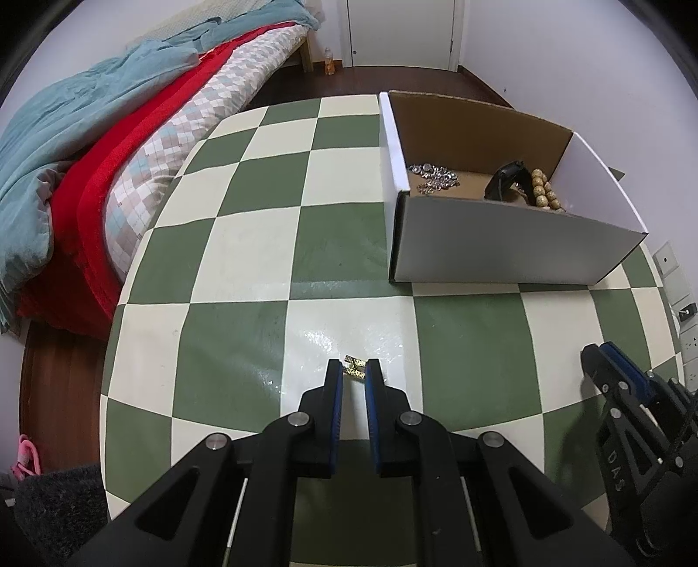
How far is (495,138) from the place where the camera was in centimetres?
17.2

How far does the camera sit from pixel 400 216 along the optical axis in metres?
0.111

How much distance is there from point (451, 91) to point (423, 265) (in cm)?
183.6

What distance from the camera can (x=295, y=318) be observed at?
15.7 cm

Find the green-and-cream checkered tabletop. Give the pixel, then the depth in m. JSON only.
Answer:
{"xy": [244, 244], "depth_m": 0.185}

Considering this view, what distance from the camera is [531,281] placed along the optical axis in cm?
15.4

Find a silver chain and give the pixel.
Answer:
[434, 174]

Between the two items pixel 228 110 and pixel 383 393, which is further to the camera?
pixel 228 110

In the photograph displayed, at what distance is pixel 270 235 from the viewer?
187 mm

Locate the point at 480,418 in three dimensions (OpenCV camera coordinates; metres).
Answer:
(0.071, 0.067, 0.124)

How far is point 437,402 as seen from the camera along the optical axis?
0.427ft

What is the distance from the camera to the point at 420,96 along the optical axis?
5.99 inches

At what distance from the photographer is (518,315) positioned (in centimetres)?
14.8

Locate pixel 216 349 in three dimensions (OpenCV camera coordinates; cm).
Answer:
(-8.4, 3.3, 15.0)

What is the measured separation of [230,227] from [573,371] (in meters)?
0.275

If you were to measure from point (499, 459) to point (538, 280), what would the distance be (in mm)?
146

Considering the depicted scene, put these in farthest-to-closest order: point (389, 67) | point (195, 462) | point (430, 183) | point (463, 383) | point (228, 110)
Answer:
point (389, 67) → point (228, 110) → point (430, 183) → point (463, 383) → point (195, 462)

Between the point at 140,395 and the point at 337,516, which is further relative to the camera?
the point at 140,395

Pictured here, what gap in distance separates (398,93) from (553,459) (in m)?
0.267
